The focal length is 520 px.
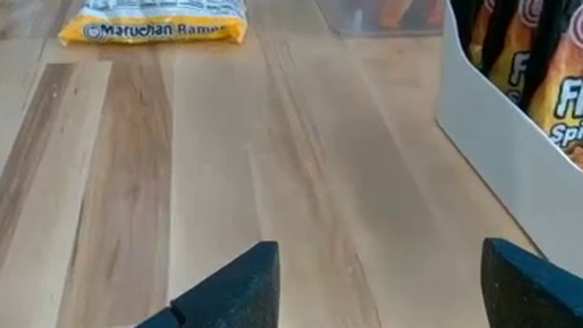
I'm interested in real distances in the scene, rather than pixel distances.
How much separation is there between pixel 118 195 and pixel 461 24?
0.700ft

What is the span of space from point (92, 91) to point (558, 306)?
0.339m

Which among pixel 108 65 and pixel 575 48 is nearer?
pixel 575 48

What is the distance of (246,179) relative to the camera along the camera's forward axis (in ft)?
0.948

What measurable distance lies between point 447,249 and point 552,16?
0.405ft

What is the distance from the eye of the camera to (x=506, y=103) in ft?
0.829

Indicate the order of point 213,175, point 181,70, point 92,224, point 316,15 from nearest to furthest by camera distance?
point 92,224 < point 213,175 < point 181,70 < point 316,15

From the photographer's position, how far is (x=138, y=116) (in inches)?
13.18

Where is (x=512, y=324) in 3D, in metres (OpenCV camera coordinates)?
(0.039, 0.028, 0.086)

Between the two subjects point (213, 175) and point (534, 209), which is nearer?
point (534, 209)

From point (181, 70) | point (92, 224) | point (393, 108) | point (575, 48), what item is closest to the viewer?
point (575, 48)

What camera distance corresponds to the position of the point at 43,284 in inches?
9.14

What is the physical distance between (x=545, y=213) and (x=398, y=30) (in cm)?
24.0

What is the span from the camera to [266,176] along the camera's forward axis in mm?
292

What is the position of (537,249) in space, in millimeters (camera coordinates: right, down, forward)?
(125, 43, 251)

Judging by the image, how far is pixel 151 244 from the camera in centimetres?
25.1

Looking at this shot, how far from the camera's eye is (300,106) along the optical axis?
1.144ft

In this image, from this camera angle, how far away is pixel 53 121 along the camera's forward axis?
1.074 ft

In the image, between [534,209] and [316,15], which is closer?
[534,209]

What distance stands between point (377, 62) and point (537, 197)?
0.635 feet

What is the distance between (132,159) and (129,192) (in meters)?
0.028

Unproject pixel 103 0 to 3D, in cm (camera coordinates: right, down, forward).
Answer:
(-14.3, -12.5, 41.0)

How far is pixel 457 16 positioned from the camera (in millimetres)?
293
